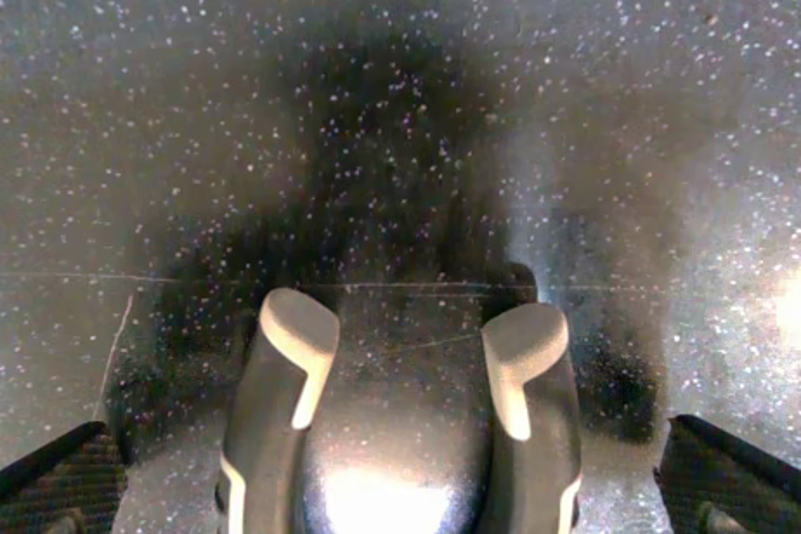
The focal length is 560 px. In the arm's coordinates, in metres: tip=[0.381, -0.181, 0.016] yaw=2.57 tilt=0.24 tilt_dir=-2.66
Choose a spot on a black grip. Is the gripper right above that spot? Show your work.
Black grip: at (524, 524)
Going straight down, the gripper lands at: (377, 459)
Offset right in the picture ≈ 0.021 m
Offset up in the picture ≈ -0.002 m
Picture right, in the arm's axes = (cos(yaw), sin(yaw)) = (cos(2.57), sin(2.57)) = (-0.841, 0.541)
Picture up, in the arm's axes = (-sin(yaw), cos(yaw)) = (-0.541, -0.841)
Move = offset right · picture right + offset up · picture up = 0.021 · (-0.841, 0.541) + (-0.002) · (-0.541, -0.841) = (-0.017, 0.013) m
Target = tip + move = (0.381, -0.181) + (-0.017, 0.013) = (0.364, -0.168) m
Length of the move = √((-0.017)² + 0.013²) = 0.021 m
Lined up (within 0.02 m)? 0.021 ≥ 0.02, so no
